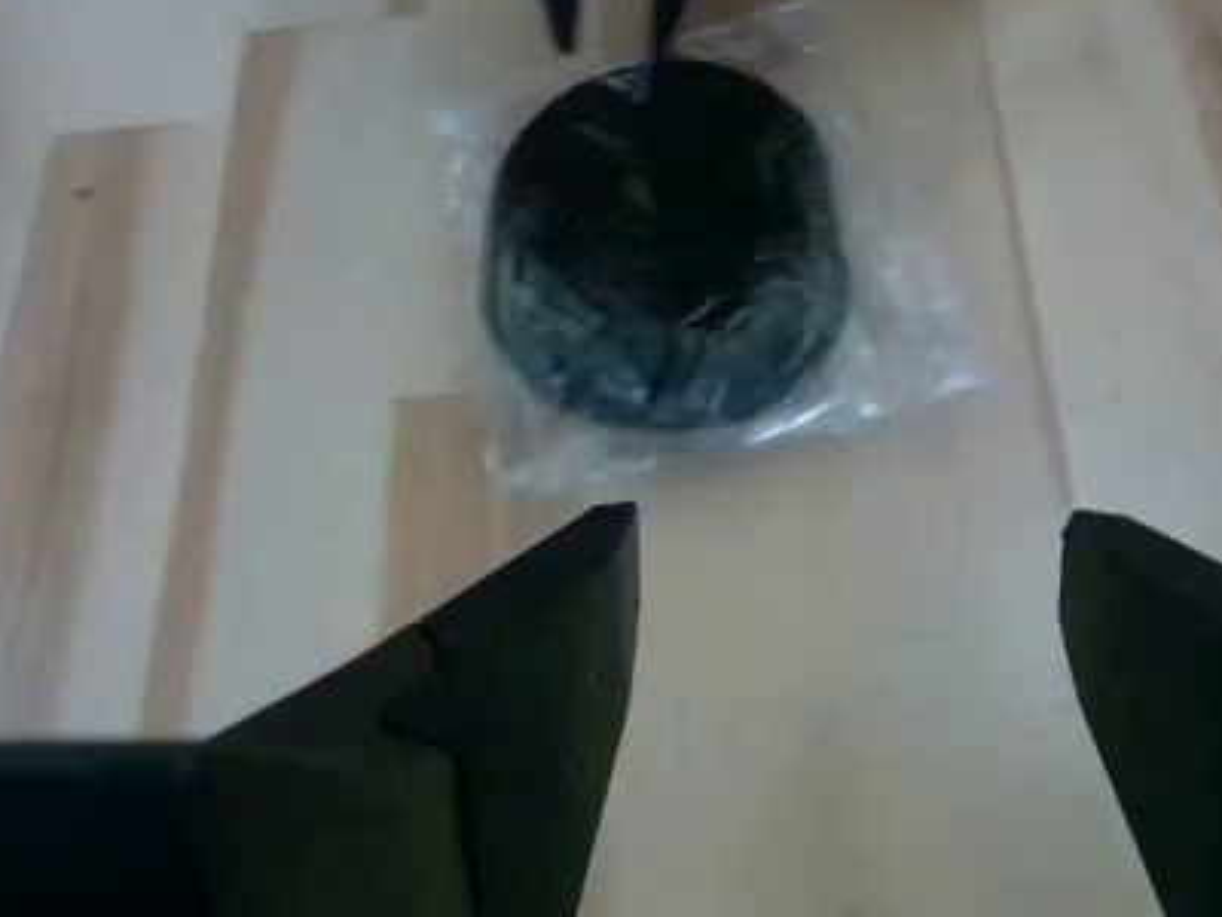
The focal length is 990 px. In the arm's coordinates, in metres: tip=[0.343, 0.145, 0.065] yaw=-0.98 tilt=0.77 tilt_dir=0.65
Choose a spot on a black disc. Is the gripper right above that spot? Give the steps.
Black disc: at (670, 276)
Going straight down, the gripper lands at: (835, 648)
Offset right in the image ≈ -0.033 m
Offset up in the image ≈ 0.074 m
Image right, in the arm's axes = (cos(yaw), sin(yaw)) = (cos(-0.98), sin(-0.98)) = (0.557, -0.830)
Image up, in the arm's axes = (-sin(yaw), cos(yaw)) = (0.830, 0.557)
Move = offset right × image right + offset up × image up = -0.033 × (0.557, -0.830) + 0.074 × (0.830, 0.557) = (0.043, 0.069) m
Goal = tip + move = (0.343, 0.145) + (0.043, 0.069) = (0.386, 0.214) m
Length of the move = √(0.043² + 0.069²) = 0.081 m
Lined up (within 0.02 m)? 0.081 ≥ 0.02, so no
